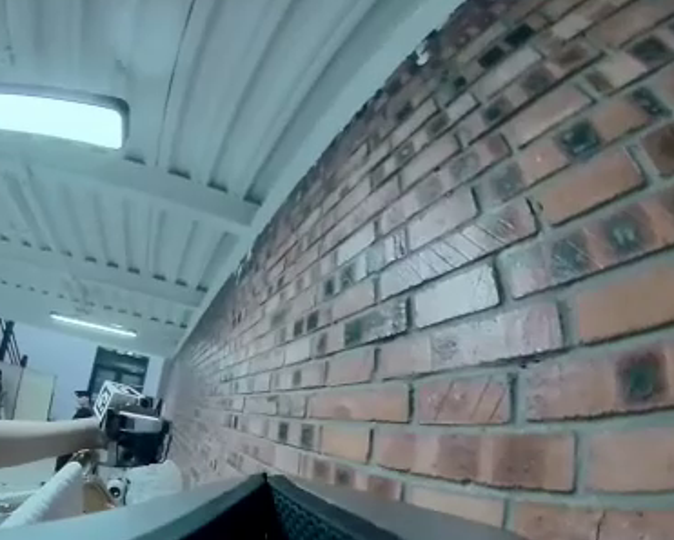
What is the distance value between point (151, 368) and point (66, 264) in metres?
2.306

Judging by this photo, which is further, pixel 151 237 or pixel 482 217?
pixel 151 237

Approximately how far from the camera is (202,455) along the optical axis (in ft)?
2.963

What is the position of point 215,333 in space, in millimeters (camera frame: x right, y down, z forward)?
(-657, 333, 1364)

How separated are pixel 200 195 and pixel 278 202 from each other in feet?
2.129

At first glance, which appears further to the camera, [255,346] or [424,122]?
[255,346]

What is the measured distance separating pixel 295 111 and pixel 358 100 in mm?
544

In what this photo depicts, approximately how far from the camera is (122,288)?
2.129 m

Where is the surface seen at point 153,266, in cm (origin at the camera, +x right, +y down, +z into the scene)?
(-163.5, -10.4, 215.6)

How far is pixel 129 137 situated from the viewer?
1.169 metres

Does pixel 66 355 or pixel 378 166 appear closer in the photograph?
pixel 378 166

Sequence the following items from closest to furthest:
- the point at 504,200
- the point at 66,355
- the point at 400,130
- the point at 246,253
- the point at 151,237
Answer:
1. the point at 504,200
2. the point at 400,130
3. the point at 246,253
4. the point at 151,237
5. the point at 66,355

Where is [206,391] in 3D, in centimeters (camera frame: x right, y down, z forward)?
(-64.9, 60.6, 118.0)

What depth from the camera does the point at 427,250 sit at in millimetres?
398

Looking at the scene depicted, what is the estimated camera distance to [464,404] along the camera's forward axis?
26.6cm

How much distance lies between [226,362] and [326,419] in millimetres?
764

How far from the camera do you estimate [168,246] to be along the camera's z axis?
1.934m

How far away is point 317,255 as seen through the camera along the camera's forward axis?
67.0cm

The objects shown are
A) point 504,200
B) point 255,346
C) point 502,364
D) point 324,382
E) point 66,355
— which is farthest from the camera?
point 66,355

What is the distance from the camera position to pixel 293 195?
988mm

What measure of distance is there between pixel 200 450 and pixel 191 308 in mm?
1839

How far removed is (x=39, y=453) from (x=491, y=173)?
2.554ft

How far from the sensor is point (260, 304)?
35.16 inches
